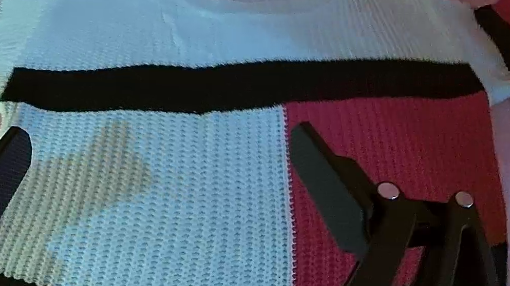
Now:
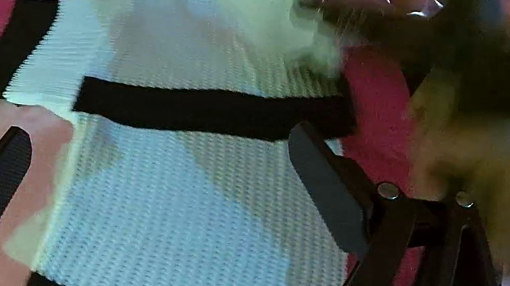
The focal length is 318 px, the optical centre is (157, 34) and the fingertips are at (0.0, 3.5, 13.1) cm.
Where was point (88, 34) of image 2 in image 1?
[20, 28]
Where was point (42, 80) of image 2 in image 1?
out of view
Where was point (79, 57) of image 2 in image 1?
[11, 50]
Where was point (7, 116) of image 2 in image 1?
out of view
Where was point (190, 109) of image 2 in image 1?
[116, 87]
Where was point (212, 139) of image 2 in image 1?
[143, 117]
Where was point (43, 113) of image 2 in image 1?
out of view
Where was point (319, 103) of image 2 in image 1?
[258, 68]
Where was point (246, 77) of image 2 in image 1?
[174, 49]
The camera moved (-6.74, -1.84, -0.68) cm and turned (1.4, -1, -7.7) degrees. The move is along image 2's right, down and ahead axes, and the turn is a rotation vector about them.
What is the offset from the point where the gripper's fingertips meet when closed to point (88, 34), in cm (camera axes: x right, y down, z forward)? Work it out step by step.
In image 1: (20, 28)
Lens distortion: too large to triangulate
Depth by eye: about 32.9 cm
Right of the camera: about -7.3 cm
Down from the camera: about 0.0 cm
Offset = (right, down, depth) - fingertips = (-7.3, 0.0, 32.9) - (0.0, 3.5, 13.1) = (-7.3, -3.5, 19.8) cm
Would the fingertips close on that exact spot? no
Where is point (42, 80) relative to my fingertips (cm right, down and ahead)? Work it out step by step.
In image 1: out of view, so can't triangulate
Depth by eye: about 28.6 cm
Right of the camera: about -10.9 cm
Down from the camera: about 4.4 cm
Offset = (right, down, depth) - fingertips = (-10.9, 4.4, 28.6) - (0.0, 3.5, 13.1) = (-10.9, 0.9, 15.5) cm
Would the fingertips close on that exact spot? no
